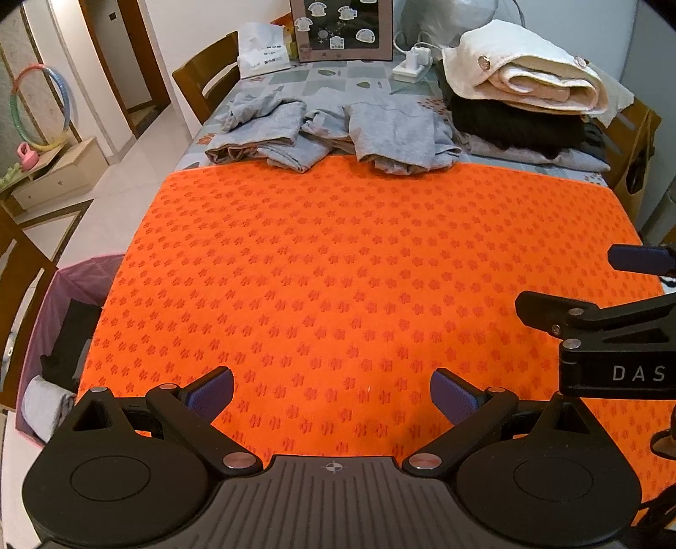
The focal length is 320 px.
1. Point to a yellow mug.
Not in frame
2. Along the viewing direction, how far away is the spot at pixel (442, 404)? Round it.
12 cm
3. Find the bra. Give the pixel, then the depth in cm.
Bra not found
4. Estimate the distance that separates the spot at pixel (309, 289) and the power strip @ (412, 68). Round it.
61 cm
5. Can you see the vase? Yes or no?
No
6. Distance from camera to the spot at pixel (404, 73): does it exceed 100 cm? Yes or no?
No
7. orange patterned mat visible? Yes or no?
Yes
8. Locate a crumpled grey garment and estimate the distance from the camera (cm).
(334, 131), 41 cm
